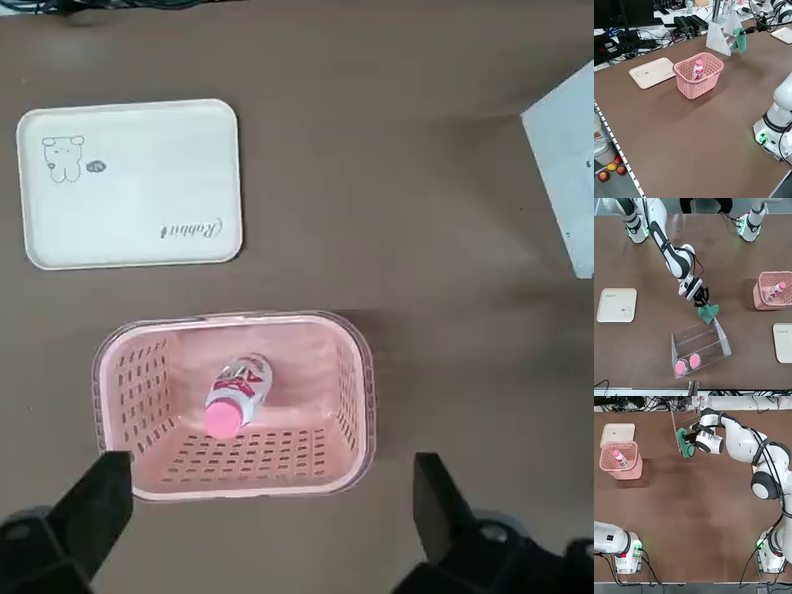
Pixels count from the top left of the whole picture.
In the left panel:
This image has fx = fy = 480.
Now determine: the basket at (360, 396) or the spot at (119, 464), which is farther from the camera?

The basket at (360, 396)

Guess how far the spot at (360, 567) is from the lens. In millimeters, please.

684 mm

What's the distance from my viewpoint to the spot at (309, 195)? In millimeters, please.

664 mm

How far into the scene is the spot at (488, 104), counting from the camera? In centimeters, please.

64.8 cm

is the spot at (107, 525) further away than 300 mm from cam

No

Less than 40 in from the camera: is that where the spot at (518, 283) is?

Yes

